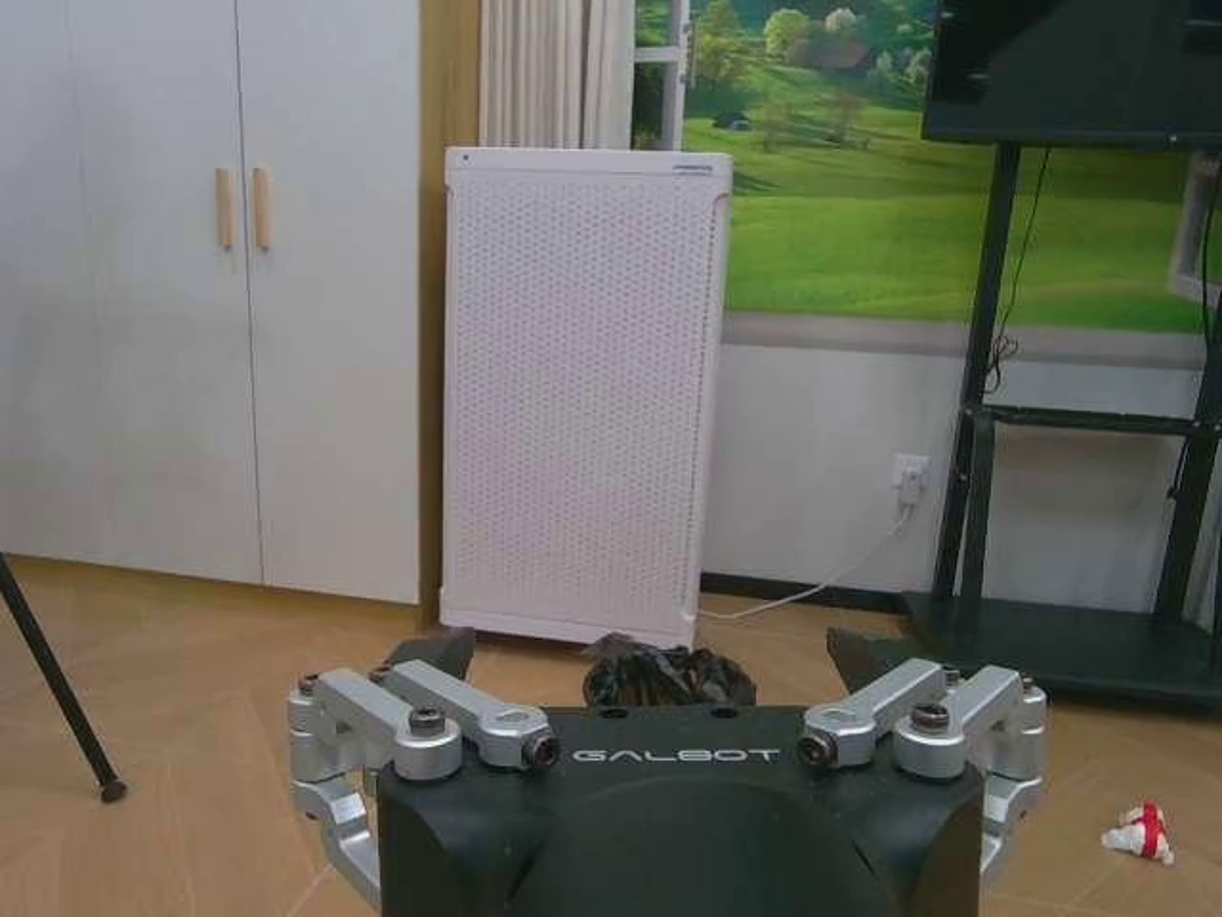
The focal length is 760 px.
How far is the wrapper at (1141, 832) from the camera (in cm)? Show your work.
Actual span ≈ 8.7 cm
Edge pixels: (1136, 855), (1150, 801)
Span in pixels = √((1150 − 1136)² + (855 − 801)²) = 56 px
Depth = focal length × actual span ÷ span in pixels = 760 × 8.7 ÷ 56 = 118.1 cm
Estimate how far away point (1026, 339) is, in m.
1.797
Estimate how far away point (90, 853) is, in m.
1.016
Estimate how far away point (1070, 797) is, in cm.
125.9
